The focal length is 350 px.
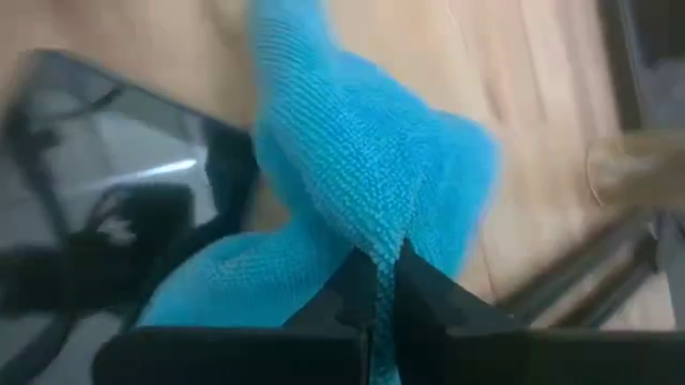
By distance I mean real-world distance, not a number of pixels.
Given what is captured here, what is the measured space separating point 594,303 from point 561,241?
6.7 centimetres

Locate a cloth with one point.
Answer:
[364, 160]

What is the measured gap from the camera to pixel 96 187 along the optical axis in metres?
0.163

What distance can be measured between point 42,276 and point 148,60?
0.368ft

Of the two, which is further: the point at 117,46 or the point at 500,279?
the point at 500,279

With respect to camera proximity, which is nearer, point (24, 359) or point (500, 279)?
point (24, 359)

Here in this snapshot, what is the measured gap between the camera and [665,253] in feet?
1.302

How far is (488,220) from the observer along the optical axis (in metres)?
0.288

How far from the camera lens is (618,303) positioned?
1.137ft

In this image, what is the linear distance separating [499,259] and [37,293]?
30.3cm

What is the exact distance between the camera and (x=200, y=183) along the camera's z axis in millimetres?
184

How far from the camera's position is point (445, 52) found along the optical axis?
272 millimetres

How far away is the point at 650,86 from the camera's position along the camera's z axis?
40.6 cm

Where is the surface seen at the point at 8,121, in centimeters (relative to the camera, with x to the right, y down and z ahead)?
(-14.5, -3.2, 14.9)

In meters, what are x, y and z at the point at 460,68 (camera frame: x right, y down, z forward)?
(0.094, -0.102, 0.279)

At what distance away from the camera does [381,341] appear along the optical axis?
0.086 metres

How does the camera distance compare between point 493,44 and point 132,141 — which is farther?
point 493,44

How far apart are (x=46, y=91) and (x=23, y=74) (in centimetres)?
1.0
